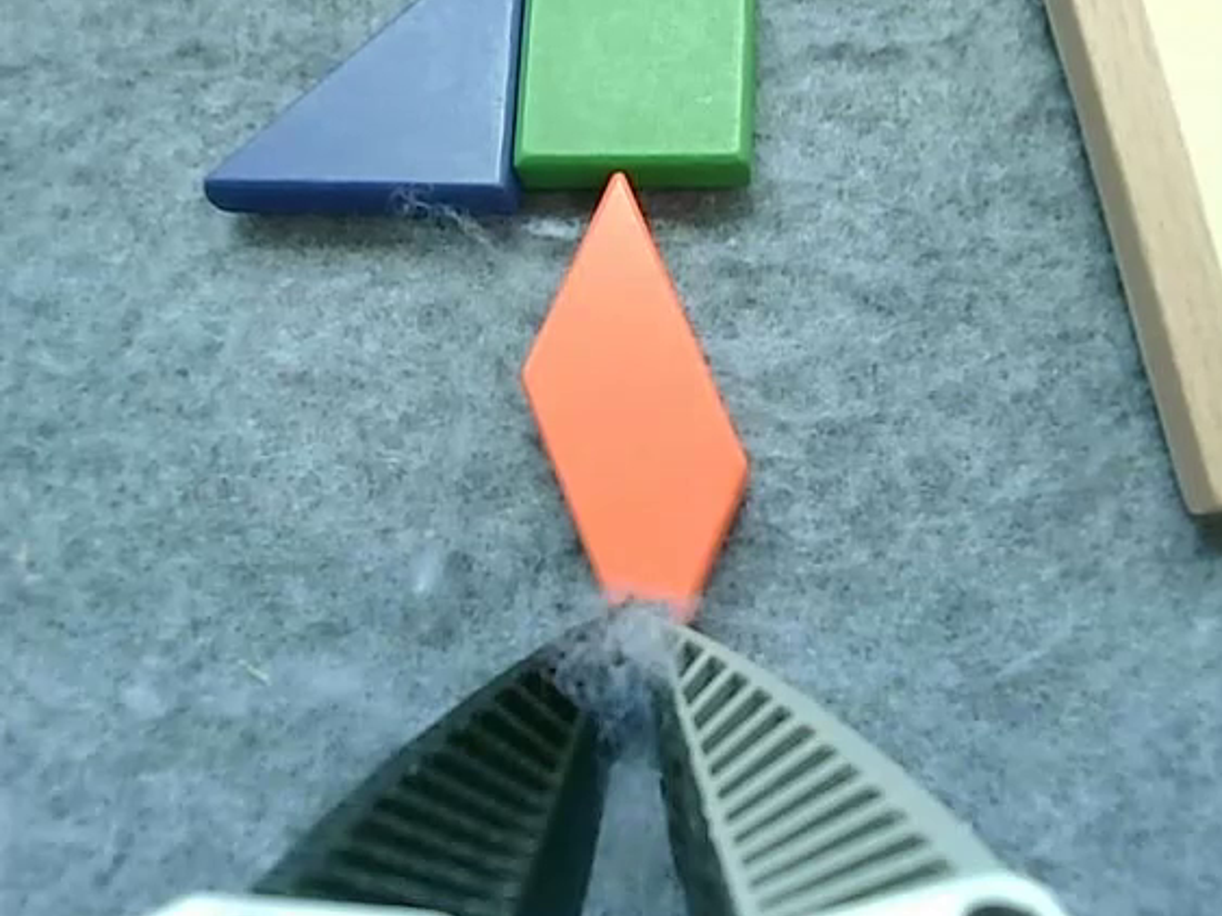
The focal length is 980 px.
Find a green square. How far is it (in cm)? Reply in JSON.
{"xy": [637, 64], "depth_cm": 14.2}
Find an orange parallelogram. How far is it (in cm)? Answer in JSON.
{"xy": [637, 422], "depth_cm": 13.3}
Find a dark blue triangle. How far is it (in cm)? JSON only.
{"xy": [402, 122], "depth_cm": 14.4}
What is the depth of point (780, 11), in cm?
15.2
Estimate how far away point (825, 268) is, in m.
0.14
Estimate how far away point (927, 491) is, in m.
0.14
